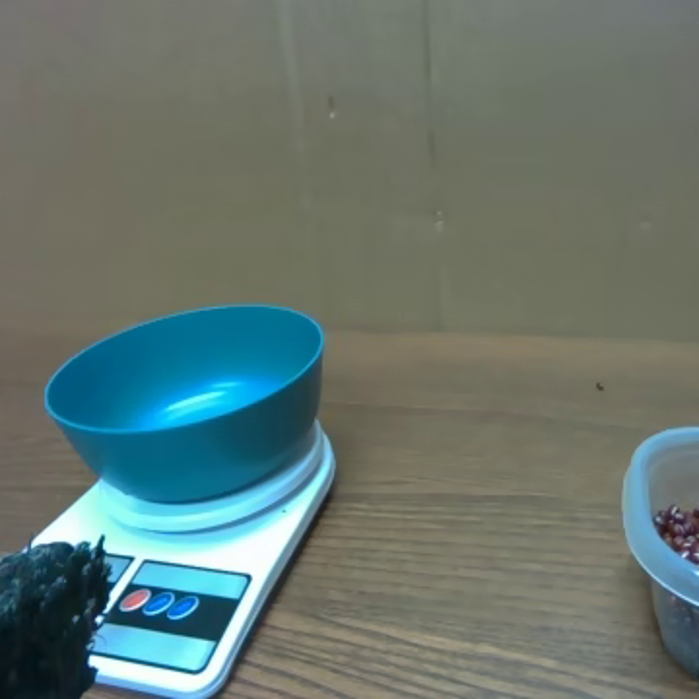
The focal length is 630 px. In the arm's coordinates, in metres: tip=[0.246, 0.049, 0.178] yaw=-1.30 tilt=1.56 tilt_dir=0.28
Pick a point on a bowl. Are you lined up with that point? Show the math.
Bowl: at (181, 400)
Where the gripper would land if lowered vertically: below the picture
Error right in the picture ≈ -0.181 m
Error up in the picture ≈ 0.323 m
Picture right, in the arm's axes = (cos(yaw), sin(yaw)) = (cos(-1.30), sin(-1.30)) = (0.267, -0.964)
Picture up, in the arm's axes = (-sin(yaw), cos(yaw)) = (0.964, 0.267)
Move = error right × picture right + error up × picture up = -0.181 × (0.267, -0.964) + 0.323 × (0.964, 0.267) = (0.263, 0.261) m
Goal = tip + move = (0.246, 0.049) + (0.263, 0.261) = (0.509, 0.310) m
Distance to move = √(0.263² + 0.261²) = 0.371 m
Lined up (within 0.02 m)? 0.371 ≥ 0.02, so no
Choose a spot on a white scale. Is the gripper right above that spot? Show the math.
White scale: at (199, 556)
Where the gripper would land if lowered vertically: below the picture
Error right in the picture ≈ -0.130 m
Error up in the picture ≈ 0.190 m
Picture right, in the arm's axes = (cos(yaw), sin(yaw)) = (cos(-1.30), sin(-1.30)) = (0.267, -0.964)
Picture up, in the arm's axes = (-sin(yaw), cos(yaw)) = (0.964, 0.267)
Move = error right × picture right + error up × picture up = -0.130 × (0.267, -0.964) + 0.190 × (0.964, 0.267) = (0.148, 0.176) m
Goal = tip + move = (0.246, 0.049) + (0.148, 0.176) = (0.394, 0.225) m
Distance to move = √(0.148² + 0.176²) = 0.230 m
Lined up (within 0.02 m)? 0.230 ≥ 0.02, so no
